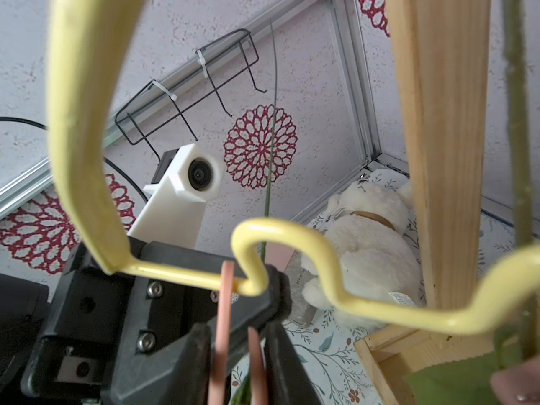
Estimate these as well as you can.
Query: Gripper needs to face the pink clothespin at pixel <223, 304>. What's the shift across and up/down, in m?
Result: 0.005 m left, then 0.017 m up.
Query: Depth to the pink clothespin at pixel <223, 304>, please. (in m)
Result: 0.088 m.
